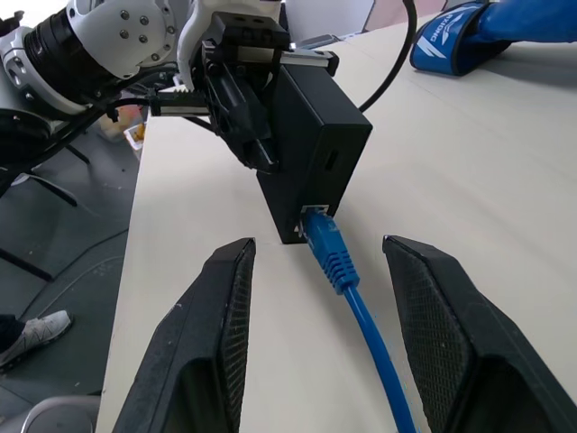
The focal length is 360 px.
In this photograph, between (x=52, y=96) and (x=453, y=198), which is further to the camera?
(x=453, y=198)

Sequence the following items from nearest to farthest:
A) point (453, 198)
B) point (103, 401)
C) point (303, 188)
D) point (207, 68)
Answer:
point (303, 188), point (207, 68), point (103, 401), point (453, 198)

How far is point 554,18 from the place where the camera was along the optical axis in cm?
37.5

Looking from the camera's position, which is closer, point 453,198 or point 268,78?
point 268,78

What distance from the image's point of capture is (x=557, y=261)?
0.787 feet

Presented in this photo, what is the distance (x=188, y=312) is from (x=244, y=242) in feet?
0.18

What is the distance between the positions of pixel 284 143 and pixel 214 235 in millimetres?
194

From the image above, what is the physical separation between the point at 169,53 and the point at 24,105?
10.2cm

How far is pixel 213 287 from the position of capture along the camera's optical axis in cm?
7.2

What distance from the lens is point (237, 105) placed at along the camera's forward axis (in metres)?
0.15

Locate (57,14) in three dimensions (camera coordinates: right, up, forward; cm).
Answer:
(-14.6, 13.0, 22.6)

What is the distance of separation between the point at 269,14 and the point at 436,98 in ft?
1.09

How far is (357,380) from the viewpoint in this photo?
201 millimetres

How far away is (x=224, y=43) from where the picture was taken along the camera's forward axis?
16.1cm

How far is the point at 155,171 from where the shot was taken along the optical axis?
0.42 m

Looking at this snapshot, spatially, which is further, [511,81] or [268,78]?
[511,81]

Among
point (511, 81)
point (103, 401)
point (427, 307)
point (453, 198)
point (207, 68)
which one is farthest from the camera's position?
point (511, 81)

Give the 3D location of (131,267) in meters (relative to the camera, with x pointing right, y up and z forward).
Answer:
(-0.132, -0.044, 0.307)

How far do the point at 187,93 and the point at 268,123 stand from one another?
70 mm

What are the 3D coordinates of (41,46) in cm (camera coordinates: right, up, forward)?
(-15.4, 10.8, 22.4)

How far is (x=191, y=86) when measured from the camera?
0.19 metres

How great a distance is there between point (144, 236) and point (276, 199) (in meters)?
0.23

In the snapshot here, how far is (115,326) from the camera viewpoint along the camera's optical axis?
0.27m
